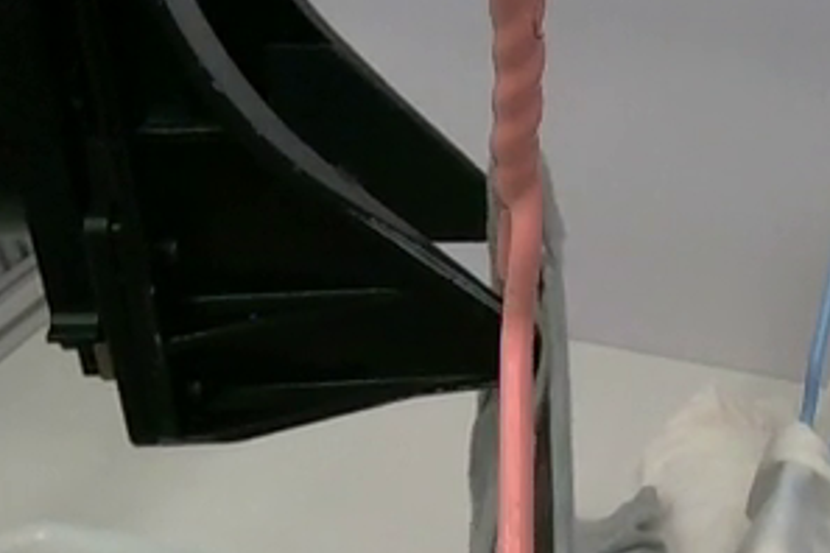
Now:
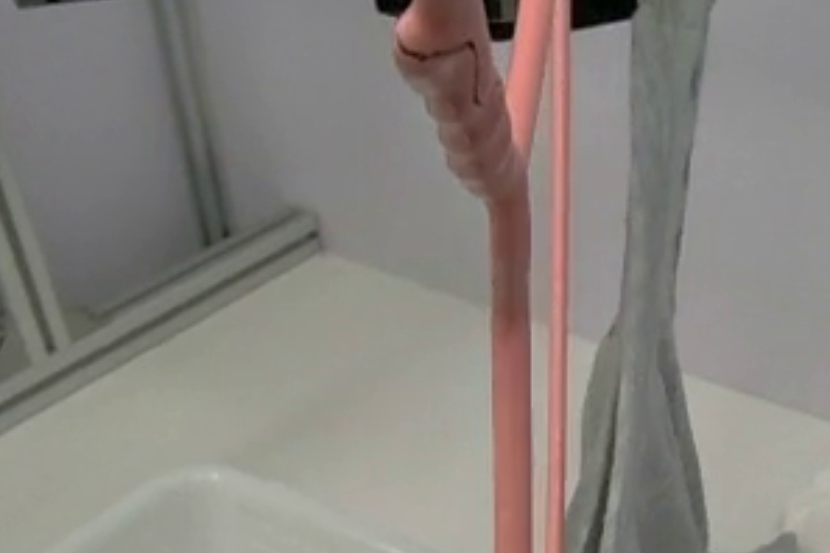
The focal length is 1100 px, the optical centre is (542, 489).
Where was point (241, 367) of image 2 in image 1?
[62, 399]
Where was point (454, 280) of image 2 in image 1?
hidden
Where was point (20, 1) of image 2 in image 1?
moved
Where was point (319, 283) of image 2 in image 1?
hidden
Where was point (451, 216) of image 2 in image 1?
hidden
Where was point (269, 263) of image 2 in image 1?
hidden
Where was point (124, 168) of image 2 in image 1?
out of view
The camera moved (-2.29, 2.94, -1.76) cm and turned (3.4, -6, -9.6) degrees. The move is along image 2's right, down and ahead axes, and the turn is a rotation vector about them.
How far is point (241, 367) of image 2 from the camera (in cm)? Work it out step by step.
Same point in image 1: (62, 399)
Lens distortion: small
Corrected for the turn = (62, 399) rotated by (-3.4, 6, 9.6) degrees = (210, 400)
Disparity in y = 400 − 367 = 33 px
Pixels from centre = 400 − 489 = -89 px
Depth = (focal length × move down − pixels from centre × move ahead) ÷ disparity = (1100 × 2.94 − (-89) × (-1.76)) ÷ 33 = (3234 − 156.64) ÷ 33 = 3077.36 ÷ 33 = 93.3 cm
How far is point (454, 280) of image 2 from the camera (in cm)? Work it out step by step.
Same point in image 1: hidden, so can't triangulate
Depth ≈ 102.0 cm
